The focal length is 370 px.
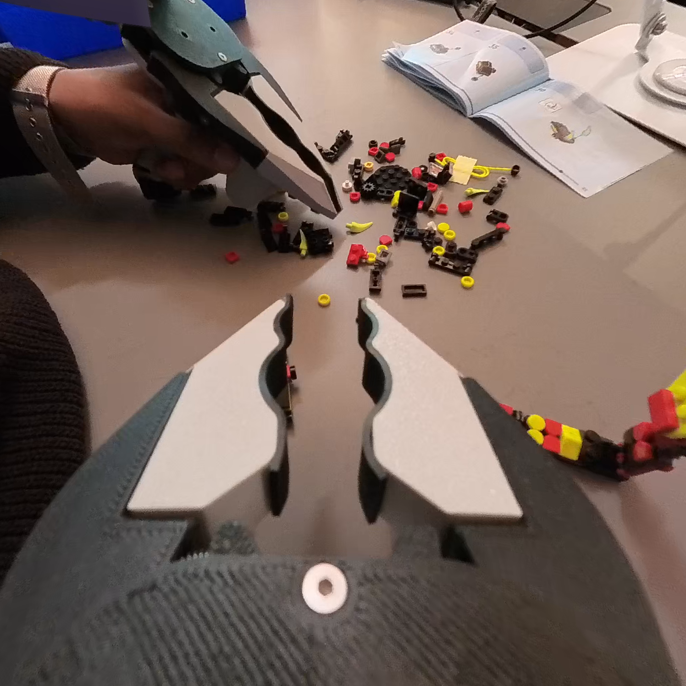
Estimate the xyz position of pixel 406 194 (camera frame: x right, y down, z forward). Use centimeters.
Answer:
(4.5, -10.9, 27.0)

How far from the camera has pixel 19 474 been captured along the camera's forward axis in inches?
6.50

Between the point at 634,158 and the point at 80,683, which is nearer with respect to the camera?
the point at 80,683

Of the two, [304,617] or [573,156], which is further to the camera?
[573,156]

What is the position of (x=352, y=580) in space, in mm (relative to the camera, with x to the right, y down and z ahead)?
(1, 33, 52)

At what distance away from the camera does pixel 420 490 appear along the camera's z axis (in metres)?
0.068

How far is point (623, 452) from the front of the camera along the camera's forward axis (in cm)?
18.2

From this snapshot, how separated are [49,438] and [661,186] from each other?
17.33 inches

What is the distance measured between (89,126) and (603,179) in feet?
1.240

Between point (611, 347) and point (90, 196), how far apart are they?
1.295 ft

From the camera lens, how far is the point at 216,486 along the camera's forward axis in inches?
2.62

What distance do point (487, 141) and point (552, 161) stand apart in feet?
0.184

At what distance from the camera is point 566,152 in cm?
31.1

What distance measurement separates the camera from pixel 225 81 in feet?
0.749

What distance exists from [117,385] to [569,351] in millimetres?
268

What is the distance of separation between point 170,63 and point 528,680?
0.262m

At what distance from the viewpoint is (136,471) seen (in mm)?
68

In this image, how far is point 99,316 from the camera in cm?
23.8

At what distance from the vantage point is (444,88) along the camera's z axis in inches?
13.67

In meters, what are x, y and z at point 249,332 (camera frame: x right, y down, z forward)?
(-0.028, -0.003, 0.109)
